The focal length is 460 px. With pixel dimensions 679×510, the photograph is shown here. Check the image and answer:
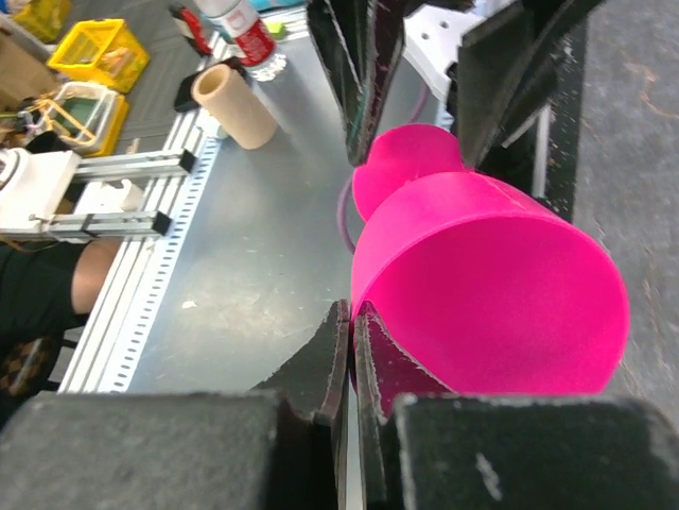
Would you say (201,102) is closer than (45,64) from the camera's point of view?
Yes

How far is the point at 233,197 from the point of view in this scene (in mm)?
646

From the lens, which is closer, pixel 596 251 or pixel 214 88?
pixel 596 251

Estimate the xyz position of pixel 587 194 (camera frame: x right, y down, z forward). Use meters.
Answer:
(0.243, -0.059, 0.438)

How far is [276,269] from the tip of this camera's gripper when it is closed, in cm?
41.7

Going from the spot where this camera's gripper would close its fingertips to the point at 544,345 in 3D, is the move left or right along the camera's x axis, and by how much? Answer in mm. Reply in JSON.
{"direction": "right", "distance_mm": 68}

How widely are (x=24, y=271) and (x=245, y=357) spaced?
0.59m

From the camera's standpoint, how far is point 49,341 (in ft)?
3.09

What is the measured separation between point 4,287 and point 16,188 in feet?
0.69

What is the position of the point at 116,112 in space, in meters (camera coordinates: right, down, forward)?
(-1.136, -0.728, 2.373)

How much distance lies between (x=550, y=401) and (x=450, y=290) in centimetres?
15.3

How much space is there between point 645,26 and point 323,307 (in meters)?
0.47

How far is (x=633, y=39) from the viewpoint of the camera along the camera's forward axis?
488mm

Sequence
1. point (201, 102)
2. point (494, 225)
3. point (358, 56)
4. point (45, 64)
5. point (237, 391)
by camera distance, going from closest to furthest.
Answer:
point (494, 225) < point (358, 56) < point (237, 391) < point (201, 102) < point (45, 64)

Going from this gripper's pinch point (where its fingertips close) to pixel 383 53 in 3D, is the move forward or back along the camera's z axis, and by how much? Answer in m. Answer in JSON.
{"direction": "forward", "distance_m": 0.043}

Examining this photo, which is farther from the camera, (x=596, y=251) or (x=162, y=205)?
(x=162, y=205)

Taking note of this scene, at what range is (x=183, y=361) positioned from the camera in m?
0.56

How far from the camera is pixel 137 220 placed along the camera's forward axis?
2.217 ft

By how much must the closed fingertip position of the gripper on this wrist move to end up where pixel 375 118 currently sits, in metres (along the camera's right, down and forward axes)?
(0.012, -0.081, 0.064)

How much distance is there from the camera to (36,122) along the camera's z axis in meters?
2.37

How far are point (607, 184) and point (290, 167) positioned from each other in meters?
0.38

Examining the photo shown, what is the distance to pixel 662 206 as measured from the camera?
15.92 inches

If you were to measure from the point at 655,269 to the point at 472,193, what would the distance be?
350mm

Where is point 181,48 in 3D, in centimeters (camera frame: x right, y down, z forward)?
(-85.0, -111.7, 250.6)

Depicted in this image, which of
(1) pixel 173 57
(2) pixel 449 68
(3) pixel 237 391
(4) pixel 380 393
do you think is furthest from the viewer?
(1) pixel 173 57

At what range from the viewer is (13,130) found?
2438 mm

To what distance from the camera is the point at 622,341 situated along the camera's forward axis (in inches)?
5.18
